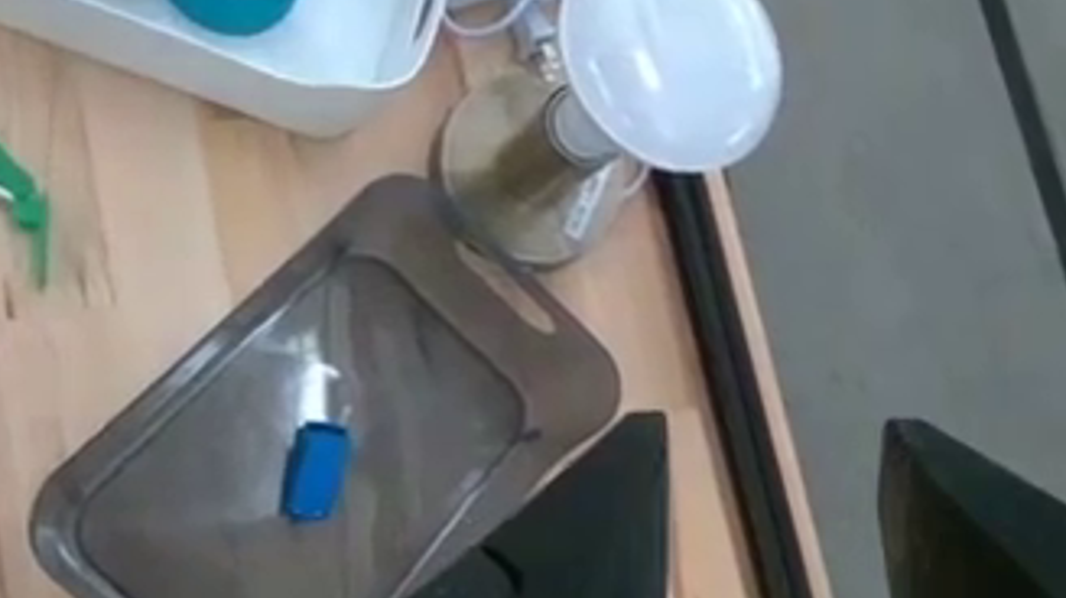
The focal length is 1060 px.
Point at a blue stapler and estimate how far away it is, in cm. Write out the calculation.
Location: (313, 472)
Endpoints: (307, 520), (324, 421)
Apparent size = sqrt((324 - 307)**2 + (520 - 421)**2) = 100 px
Actual size ~ 4.2 cm
Depth = focal length * actual size / apparent size = 1060 * 4.2 / 100 = 44.5 cm
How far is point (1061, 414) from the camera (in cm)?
198.8
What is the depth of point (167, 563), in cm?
42.1
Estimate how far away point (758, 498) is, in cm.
55.4
